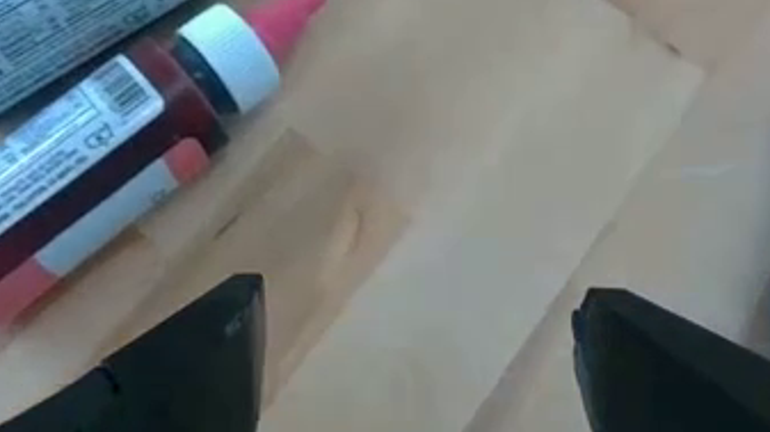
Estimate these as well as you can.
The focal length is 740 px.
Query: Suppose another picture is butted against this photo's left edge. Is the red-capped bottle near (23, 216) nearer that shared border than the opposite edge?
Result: yes
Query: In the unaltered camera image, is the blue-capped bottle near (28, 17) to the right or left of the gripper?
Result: left
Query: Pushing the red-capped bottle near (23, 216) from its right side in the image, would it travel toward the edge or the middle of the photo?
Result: the edge
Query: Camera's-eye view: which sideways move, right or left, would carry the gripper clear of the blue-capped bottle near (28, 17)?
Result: right
